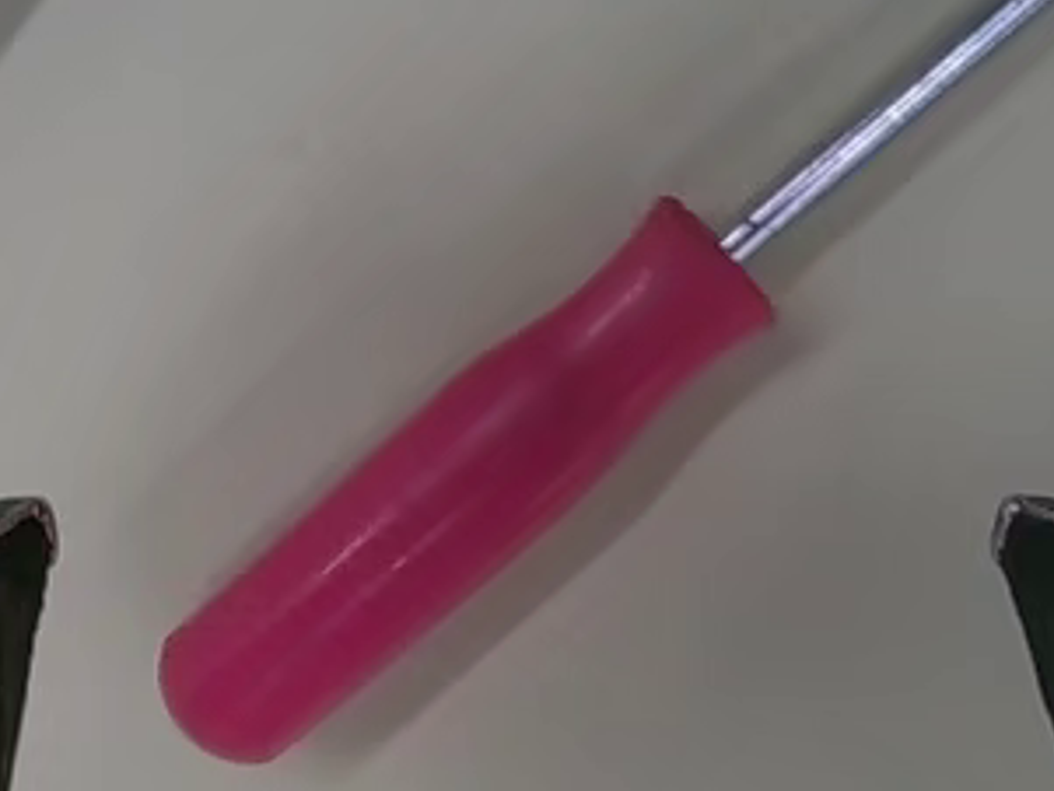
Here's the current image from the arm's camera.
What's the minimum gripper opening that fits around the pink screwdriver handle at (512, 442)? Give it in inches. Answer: 0.8
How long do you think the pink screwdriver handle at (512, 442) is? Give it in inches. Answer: 3.4
